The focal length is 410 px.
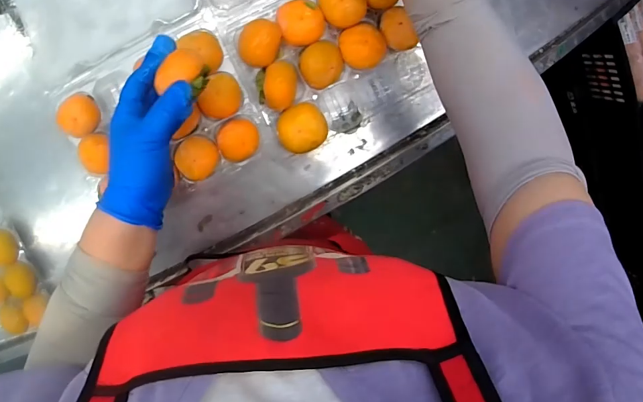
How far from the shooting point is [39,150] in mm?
428

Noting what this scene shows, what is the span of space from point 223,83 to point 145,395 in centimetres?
33.5

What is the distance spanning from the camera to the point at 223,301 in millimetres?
256

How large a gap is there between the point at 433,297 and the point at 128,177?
25.1cm

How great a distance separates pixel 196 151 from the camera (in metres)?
0.44

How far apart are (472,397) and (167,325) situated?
0.19 m

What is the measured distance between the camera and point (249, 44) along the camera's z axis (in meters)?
0.42

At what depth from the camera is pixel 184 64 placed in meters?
0.32

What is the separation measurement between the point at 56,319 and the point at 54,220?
0.672 ft

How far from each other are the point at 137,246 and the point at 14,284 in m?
0.28

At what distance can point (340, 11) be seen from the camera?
1.374ft

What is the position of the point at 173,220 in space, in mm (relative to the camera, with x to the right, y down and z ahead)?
(-184, 27, 495)

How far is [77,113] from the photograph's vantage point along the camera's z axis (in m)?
0.39

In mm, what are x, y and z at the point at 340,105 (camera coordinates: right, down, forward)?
(25, -114, 496)

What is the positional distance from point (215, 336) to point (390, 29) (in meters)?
0.37

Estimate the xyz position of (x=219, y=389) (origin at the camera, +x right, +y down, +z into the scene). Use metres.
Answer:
(-0.051, 0.107, 0.210)

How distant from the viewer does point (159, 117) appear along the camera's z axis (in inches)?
12.09

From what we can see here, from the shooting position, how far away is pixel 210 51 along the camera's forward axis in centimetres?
41.2
